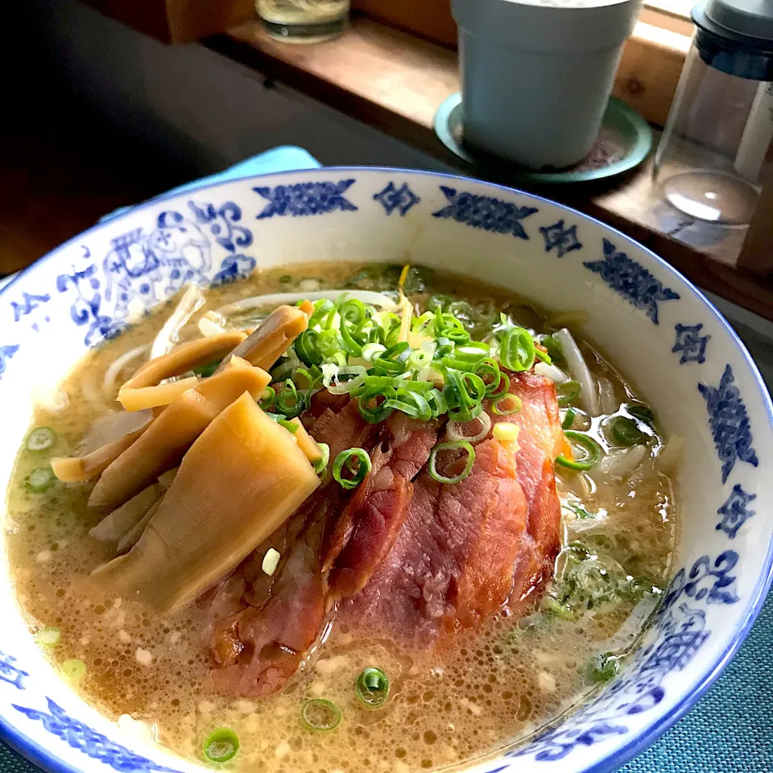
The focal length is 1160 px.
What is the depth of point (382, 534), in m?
0.29
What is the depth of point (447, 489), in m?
0.30
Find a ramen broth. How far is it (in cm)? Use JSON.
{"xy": [426, 684], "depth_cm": 28.2}
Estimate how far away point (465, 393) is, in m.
0.30
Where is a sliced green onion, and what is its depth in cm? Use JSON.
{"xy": [586, 447], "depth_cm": 33.3}
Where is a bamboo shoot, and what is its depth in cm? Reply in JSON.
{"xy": [215, 509], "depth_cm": 28.4}
